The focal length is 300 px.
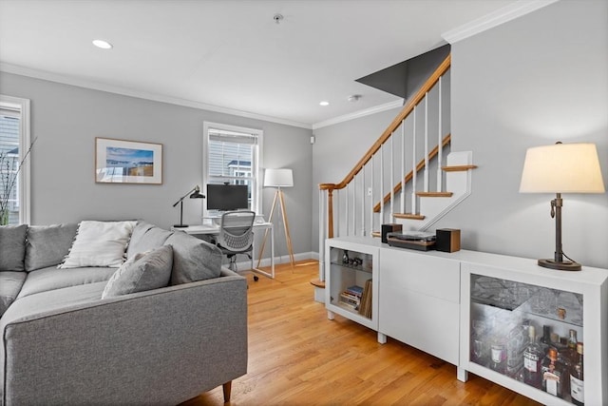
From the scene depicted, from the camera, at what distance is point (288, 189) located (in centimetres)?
512

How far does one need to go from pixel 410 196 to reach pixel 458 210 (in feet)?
3.04

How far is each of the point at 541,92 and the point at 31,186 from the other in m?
4.49

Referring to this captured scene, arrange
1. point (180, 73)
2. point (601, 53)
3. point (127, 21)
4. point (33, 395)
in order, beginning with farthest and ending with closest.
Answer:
1. point (180, 73)
2. point (127, 21)
3. point (601, 53)
4. point (33, 395)

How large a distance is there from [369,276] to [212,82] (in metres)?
2.66

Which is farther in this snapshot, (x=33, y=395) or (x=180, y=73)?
(x=180, y=73)

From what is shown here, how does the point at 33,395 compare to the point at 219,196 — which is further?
the point at 219,196

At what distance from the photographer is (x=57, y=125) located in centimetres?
323

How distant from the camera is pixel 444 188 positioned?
3045 mm

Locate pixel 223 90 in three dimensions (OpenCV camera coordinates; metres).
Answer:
(-0.97, -1.36, 3.67)

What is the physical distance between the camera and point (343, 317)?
2846mm

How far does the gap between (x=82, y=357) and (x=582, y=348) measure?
2259 mm

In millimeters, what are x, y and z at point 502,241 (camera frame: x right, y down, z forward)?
(1375, 270, 2104)

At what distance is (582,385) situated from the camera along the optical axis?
145cm

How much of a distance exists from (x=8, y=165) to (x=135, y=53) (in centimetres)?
179

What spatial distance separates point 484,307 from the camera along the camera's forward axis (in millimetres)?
1840

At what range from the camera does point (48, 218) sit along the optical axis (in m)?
3.19

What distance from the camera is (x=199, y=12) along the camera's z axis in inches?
83.2

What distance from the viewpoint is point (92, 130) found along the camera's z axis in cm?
343

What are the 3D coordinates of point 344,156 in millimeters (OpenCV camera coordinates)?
(645, -743, 4840)

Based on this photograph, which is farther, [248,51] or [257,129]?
[257,129]

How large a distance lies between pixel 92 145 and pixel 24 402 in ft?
9.93

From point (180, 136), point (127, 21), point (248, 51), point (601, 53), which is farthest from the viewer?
point (180, 136)
